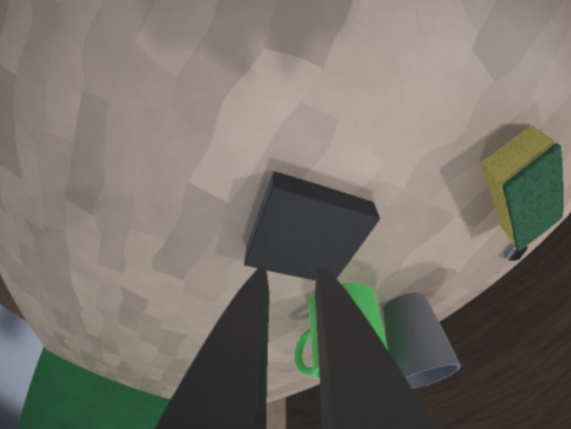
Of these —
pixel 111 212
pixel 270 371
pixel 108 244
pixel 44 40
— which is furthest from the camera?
pixel 270 371

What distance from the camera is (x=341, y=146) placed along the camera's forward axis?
17.7cm

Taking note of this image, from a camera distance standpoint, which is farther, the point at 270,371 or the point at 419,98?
the point at 270,371

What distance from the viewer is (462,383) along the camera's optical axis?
421 mm

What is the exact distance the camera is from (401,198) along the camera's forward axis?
0.204 m

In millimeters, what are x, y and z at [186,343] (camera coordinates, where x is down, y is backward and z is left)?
(201, -381, 156)

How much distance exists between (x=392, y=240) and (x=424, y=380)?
0.626 feet

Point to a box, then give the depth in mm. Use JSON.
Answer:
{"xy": [307, 228], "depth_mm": 195}

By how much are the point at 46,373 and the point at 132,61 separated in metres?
0.975

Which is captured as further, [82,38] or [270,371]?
[270,371]

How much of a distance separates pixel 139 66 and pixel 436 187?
9.14 inches

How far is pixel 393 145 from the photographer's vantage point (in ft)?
0.575

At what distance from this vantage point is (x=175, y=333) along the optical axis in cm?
36.0

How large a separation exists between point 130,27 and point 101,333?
0.494 metres

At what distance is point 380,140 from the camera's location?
0.174 metres

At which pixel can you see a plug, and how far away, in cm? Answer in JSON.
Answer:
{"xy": [514, 254], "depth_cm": 23.9}

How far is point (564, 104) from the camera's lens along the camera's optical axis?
0.441ft

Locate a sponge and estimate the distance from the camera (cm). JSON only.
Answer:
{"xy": [526, 185], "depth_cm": 14.6}

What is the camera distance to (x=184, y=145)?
0.579 feet

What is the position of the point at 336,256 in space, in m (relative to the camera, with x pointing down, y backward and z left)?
(0.033, -0.214, -0.041)

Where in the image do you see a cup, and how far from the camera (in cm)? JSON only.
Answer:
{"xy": [418, 340], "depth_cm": 23.7}
